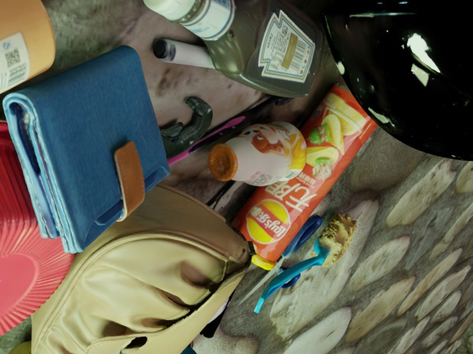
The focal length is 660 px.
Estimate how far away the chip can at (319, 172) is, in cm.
74.3
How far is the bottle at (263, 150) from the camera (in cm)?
65.2
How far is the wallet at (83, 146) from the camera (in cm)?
44.0
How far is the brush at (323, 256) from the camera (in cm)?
89.0
